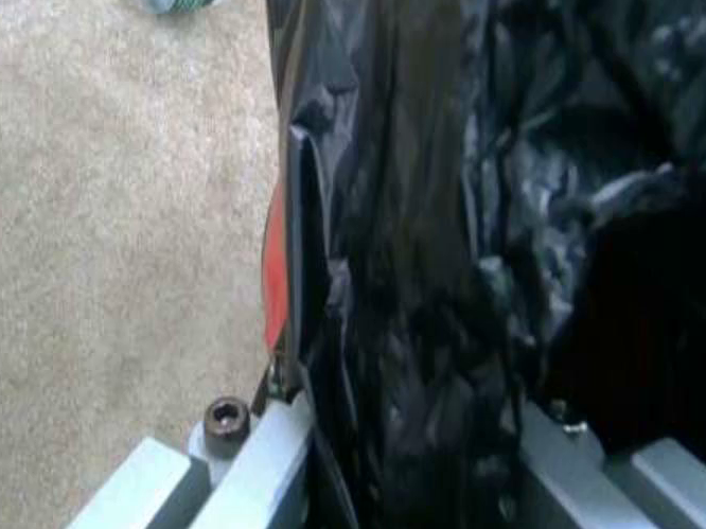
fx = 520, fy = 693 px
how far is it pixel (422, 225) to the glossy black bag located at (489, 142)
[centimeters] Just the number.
1.6
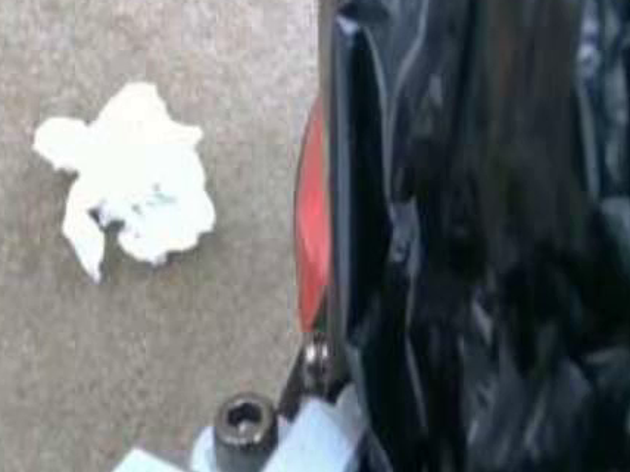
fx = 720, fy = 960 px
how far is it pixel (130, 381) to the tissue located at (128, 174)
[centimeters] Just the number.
8.1
